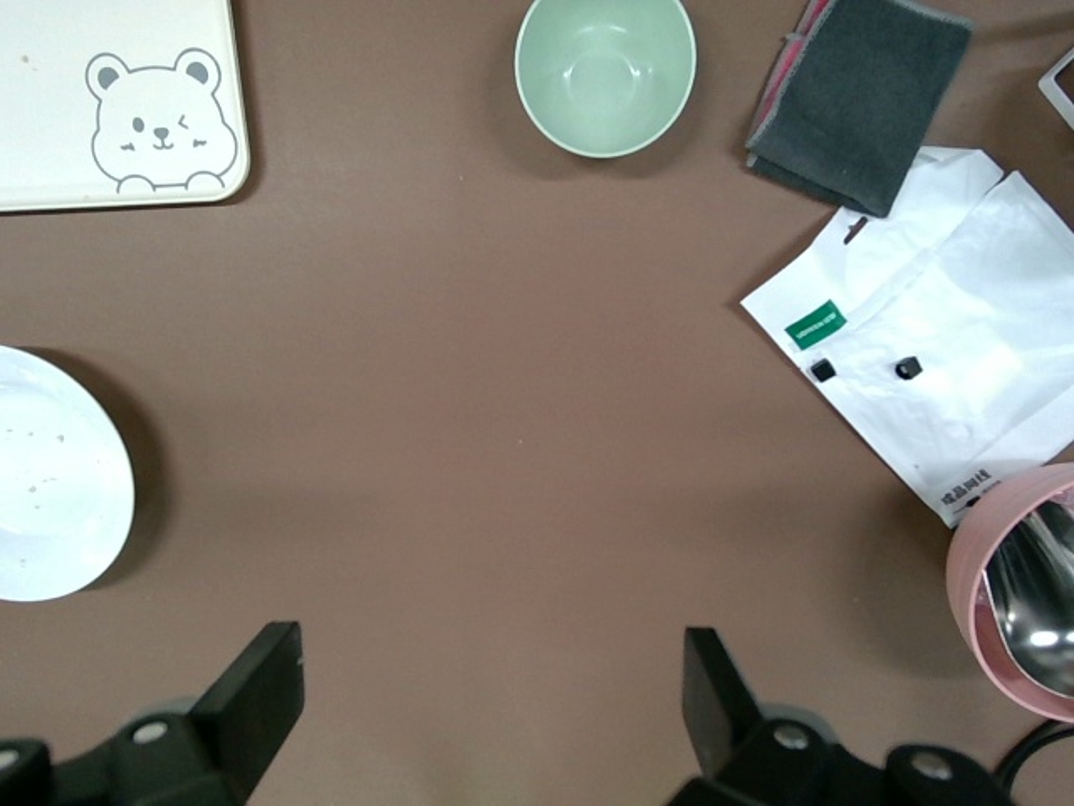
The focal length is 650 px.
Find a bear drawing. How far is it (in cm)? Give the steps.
Location: (161, 135)
Edge pixels: (97, 124), (223, 117)
Size in pixels = sqrt((223 - 97)**2 + (124 - 117)**2) = 126 px
Actual size ~ 10.0 cm
Distance from the camera = focal length * actual size / size in pixels = 650 * 10.0 / 126 = 51.6 cm
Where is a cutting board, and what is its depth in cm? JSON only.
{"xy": [121, 93], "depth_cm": 49.4}
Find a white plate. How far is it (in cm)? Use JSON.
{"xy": [64, 465], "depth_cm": 55.8}
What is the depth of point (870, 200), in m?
0.477
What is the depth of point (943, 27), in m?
0.452
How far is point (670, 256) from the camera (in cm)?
50.6
